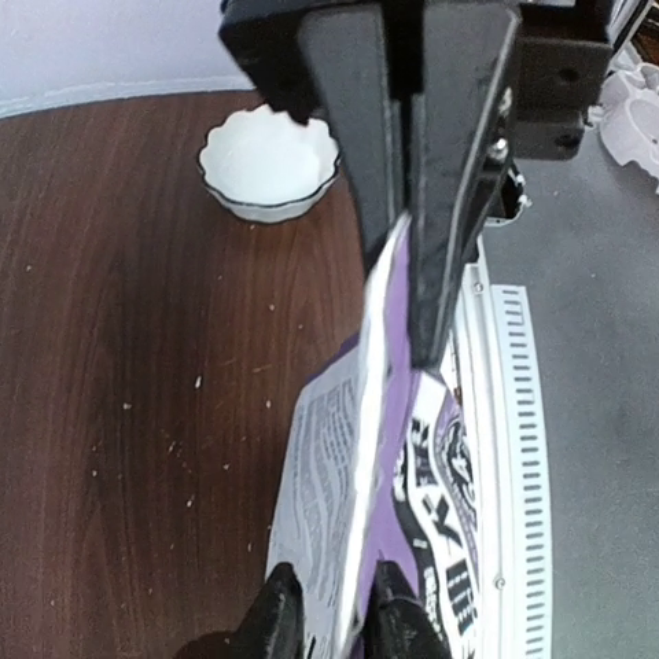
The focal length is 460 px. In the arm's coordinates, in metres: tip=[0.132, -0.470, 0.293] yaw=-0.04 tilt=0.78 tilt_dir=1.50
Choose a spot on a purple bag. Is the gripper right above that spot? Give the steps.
Purple bag: at (390, 372)
Going straight down, the gripper lands at: (322, 529)
Error right in the image: about 0.008 m
Error up in the image: about 0.042 m
Image right, in the arm's axes = (cos(yaw), sin(yaw)) = (cos(-0.04), sin(-0.04)) = (0.999, -0.040)
Image up, in the arm's axes = (-sin(yaw), cos(yaw)) = (0.040, 0.999)
Move = error right * image right + error up * image up = 0.008 * (0.999, -0.040) + 0.042 * (0.040, 0.999) = (0.010, 0.042) m
Target = tip + move = (0.132, -0.470) + (0.010, 0.042) = (0.142, -0.428) m
Length of the move = sqrt(0.010^2 + 0.042^2) = 0.043 m
Lined up (within 0.02 m)? 0.043 >= 0.02, so no
